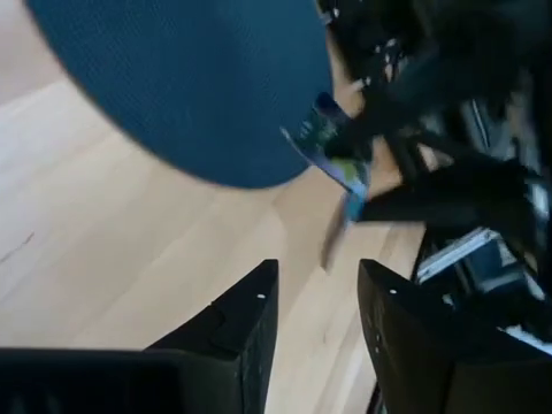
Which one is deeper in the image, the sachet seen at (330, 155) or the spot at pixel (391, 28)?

spot at pixel (391, 28)

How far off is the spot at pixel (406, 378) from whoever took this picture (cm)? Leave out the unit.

7.1

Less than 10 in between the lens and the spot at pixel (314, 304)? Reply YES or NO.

NO

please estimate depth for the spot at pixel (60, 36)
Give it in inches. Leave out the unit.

10.2

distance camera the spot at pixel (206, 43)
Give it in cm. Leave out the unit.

36.3

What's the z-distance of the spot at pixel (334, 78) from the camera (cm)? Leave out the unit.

53.5

